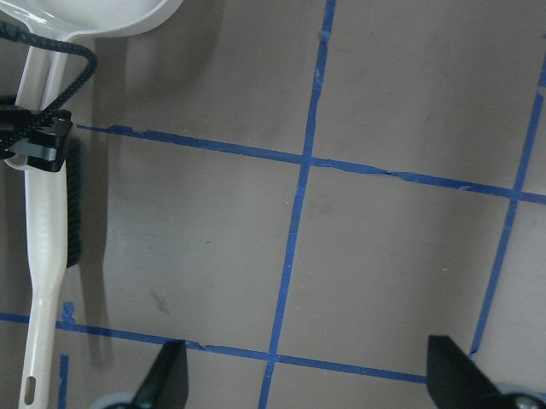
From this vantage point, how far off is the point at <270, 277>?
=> approx. 0.438 m
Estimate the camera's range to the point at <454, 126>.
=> approx. 0.387 m
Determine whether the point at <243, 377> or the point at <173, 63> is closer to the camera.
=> the point at <173, 63>
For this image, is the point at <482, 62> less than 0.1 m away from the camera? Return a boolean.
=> false
